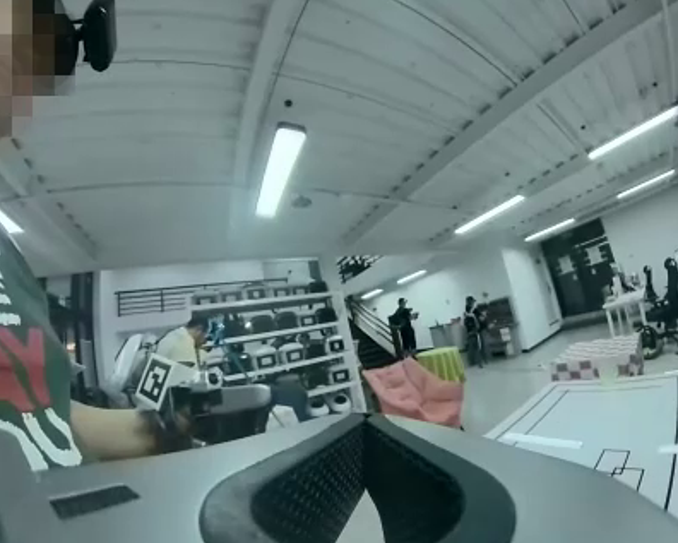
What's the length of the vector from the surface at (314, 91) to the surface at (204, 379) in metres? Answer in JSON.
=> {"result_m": 2.04}
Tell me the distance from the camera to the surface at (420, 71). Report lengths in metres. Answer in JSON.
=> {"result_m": 1.62}
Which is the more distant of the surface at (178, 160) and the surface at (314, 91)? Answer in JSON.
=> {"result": "surface at (178, 160)"}
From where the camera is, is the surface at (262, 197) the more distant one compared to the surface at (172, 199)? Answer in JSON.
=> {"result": false}
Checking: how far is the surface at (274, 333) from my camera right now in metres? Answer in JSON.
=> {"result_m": 3.31}
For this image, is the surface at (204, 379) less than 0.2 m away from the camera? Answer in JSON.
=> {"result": false}
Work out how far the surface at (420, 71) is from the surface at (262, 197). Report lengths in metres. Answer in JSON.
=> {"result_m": 1.68}
